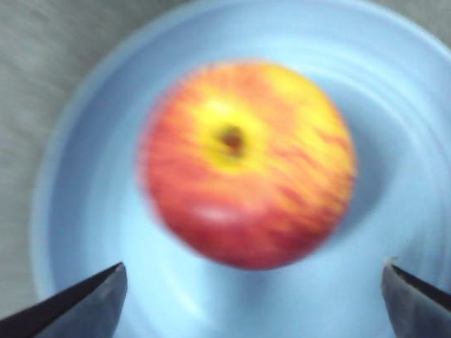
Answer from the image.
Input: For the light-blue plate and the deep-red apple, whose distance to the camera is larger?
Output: light-blue plate
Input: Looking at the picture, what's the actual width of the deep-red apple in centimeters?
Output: 6.8
